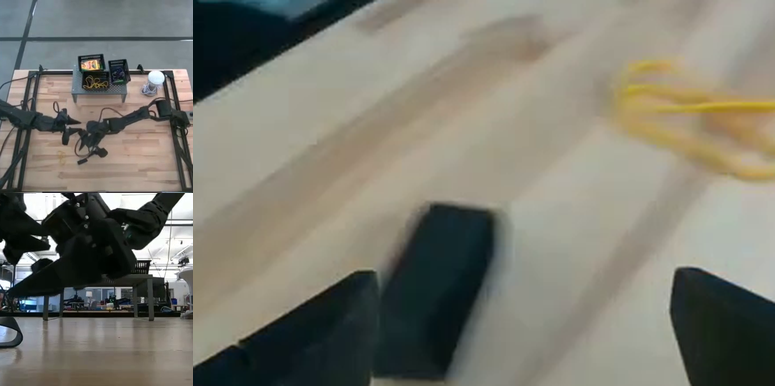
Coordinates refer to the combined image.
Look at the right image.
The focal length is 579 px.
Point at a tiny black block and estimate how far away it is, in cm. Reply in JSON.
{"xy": [436, 291], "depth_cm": 14.4}
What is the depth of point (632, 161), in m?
0.200
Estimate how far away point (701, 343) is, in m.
0.096
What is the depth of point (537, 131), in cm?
21.4
